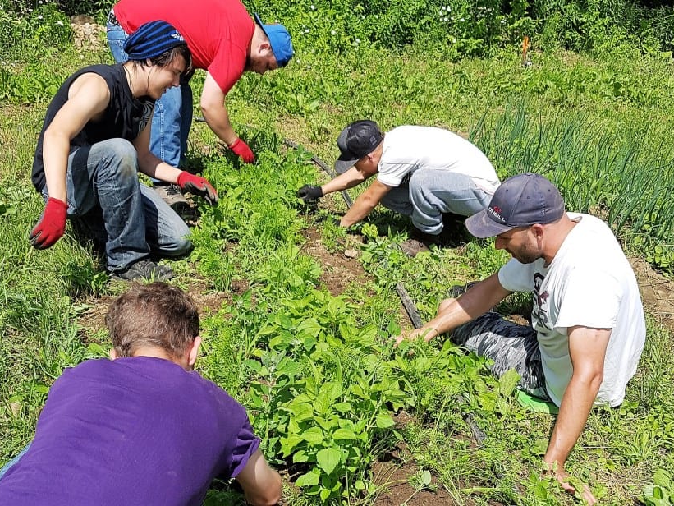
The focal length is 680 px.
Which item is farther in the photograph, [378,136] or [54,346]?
[378,136]

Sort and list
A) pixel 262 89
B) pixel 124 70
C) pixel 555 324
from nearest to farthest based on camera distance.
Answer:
pixel 555 324 → pixel 124 70 → pixel 262 89

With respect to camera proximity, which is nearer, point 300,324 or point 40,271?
point 300,324

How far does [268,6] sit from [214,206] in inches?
220

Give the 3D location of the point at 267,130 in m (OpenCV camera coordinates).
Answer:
(-0.61, -1.08, 5.96)

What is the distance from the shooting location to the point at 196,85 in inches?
271

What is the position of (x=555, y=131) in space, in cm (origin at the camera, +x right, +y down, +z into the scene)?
(199, -111, 624)

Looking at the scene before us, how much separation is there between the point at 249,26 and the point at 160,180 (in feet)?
3.91

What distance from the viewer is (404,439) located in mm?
2963

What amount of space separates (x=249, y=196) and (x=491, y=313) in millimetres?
1763

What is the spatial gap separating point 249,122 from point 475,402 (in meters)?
3.85

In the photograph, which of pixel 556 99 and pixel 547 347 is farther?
pixel 556 99

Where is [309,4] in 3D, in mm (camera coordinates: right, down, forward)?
(-369, -3374, 9245)

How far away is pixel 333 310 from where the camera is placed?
3123mm

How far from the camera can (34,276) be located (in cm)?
368

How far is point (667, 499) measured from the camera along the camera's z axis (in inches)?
104

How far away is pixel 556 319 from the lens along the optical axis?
2.98 m

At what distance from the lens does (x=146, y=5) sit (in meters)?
4.66

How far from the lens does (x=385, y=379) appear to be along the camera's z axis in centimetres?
280

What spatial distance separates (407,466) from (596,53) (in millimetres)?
9093

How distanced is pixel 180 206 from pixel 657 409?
3290mm

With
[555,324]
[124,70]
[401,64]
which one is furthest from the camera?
[401,64]

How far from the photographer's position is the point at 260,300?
3600 millimetres
